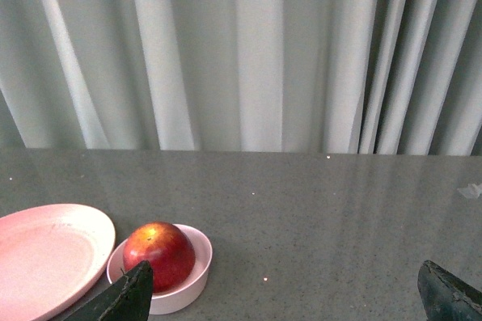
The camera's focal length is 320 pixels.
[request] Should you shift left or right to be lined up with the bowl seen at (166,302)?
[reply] left
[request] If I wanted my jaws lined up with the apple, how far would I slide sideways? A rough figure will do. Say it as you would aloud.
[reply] left: twelve centimetres
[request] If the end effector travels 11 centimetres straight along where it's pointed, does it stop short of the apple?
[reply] yes
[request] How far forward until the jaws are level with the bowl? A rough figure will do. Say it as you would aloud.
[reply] seventeen centimetres
